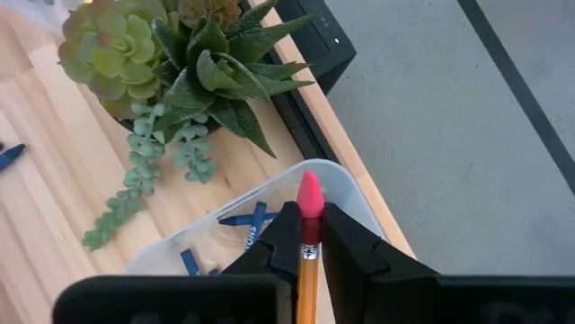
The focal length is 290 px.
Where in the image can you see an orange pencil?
[306, 256]

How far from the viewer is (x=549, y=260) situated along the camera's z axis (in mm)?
1189

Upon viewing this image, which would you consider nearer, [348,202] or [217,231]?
[348,202]

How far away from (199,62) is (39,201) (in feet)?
0.63

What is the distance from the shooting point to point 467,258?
114.2cm

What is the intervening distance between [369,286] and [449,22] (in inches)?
57.61

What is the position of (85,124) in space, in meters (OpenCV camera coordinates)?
(-0.160, -0.031, 0.232)

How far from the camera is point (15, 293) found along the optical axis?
0.22 metres

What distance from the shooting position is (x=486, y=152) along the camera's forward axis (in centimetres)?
118.2

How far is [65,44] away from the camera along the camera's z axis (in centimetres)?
16.0

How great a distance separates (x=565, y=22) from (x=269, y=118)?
5.539 feet

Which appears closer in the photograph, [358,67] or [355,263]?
[355,263]

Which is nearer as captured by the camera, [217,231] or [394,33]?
[217,231]

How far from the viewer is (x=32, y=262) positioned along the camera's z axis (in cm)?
22.0

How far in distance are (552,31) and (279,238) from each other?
5.725ft

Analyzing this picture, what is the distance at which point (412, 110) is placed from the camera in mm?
1159

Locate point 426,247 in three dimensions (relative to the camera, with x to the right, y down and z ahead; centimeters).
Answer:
(54.9, 32.8, 112.5)

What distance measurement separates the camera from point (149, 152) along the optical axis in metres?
0.18
